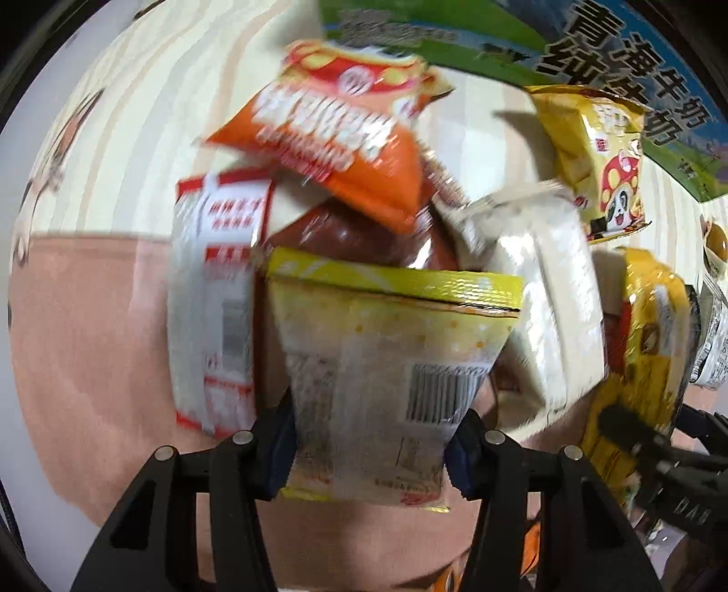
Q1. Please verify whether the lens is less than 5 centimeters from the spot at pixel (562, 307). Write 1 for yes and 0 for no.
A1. 0

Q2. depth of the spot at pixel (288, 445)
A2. 7.8 centimeters

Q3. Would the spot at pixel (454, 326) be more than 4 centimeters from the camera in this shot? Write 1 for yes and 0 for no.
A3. 1

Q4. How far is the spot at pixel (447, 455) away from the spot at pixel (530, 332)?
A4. 6.0 centimeters

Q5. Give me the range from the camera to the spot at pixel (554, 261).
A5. 9.9 centimeters

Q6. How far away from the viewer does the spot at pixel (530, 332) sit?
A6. 10.0 centimeters

